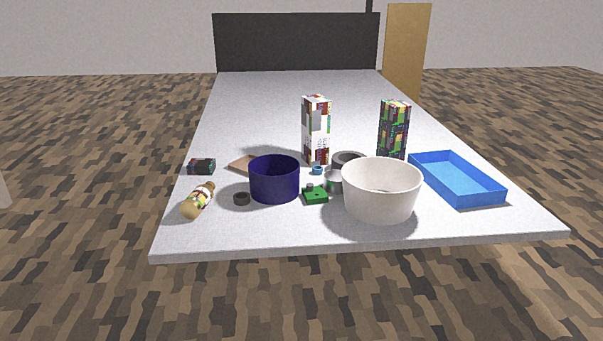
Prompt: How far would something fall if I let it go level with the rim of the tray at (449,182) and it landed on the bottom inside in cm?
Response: 4

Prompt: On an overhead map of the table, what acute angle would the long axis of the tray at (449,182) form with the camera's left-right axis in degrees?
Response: 77

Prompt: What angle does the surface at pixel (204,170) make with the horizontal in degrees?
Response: 88

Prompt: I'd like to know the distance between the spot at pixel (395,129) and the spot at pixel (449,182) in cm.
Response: 24

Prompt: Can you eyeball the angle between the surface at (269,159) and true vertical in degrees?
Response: 1

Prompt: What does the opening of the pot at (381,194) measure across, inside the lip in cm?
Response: 20

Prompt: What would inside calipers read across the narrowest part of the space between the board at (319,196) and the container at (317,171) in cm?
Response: 10

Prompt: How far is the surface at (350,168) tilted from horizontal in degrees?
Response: 82

